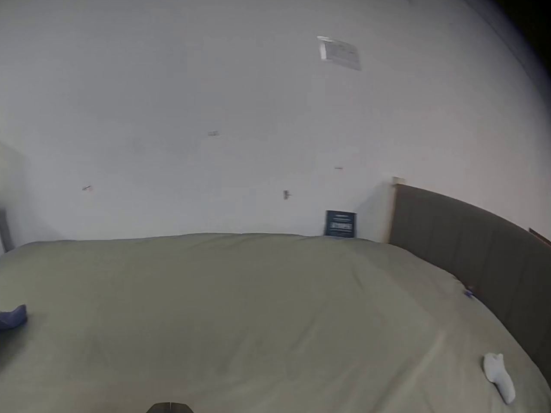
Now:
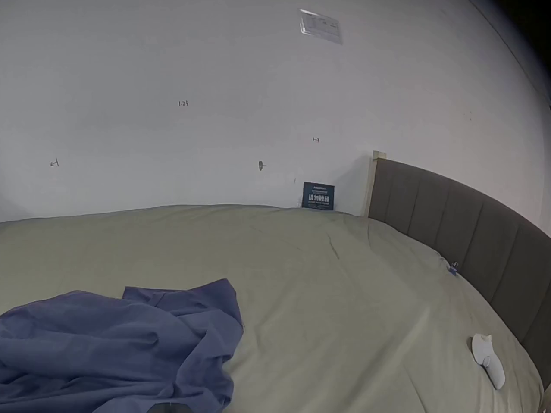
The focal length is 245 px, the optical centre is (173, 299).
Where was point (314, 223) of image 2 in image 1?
[337, 251]
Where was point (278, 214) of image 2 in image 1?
[303, 242]
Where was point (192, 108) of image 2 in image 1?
[219, 139]
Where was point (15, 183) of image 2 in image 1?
[47, 205]
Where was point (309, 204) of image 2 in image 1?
[332, 232]
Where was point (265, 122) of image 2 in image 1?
[288, 152]
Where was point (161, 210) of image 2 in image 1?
[190, 238]
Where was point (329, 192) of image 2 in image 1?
[351, 219]
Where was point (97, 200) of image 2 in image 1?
[127, 225]
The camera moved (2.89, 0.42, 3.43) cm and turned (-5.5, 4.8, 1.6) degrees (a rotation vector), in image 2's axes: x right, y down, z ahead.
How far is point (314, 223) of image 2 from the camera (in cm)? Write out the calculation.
Same point in image 1: (337, 251)
Lens distortion: too large to triangulate
Estimated depth: about 77.0 cm
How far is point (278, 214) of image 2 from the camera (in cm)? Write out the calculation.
Same point in image 1: (303, 242)
Lens distortion: too large to triangulate
Estimated depth: about 86.7 cm
